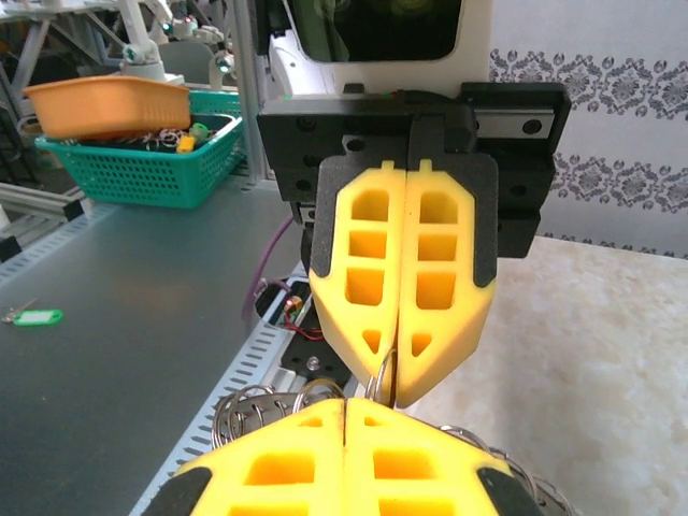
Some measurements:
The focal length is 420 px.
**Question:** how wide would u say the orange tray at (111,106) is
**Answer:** 8.8 cm

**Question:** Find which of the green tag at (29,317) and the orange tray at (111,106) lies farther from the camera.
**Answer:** the orange tray

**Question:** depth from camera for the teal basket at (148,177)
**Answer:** 63.6 cm

